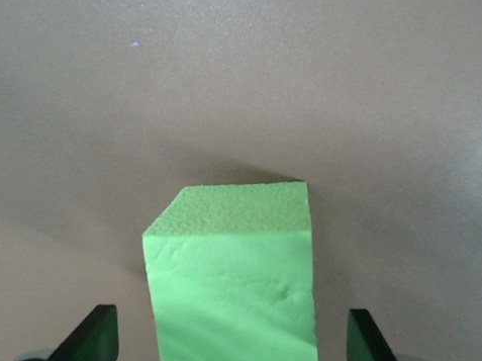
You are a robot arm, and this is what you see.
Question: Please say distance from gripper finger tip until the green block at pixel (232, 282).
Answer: 1.3 in.

